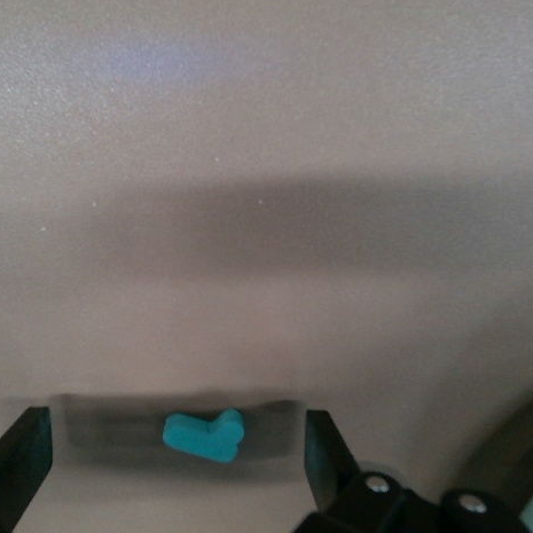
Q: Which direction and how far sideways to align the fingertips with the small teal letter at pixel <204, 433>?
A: right 0.8 cm
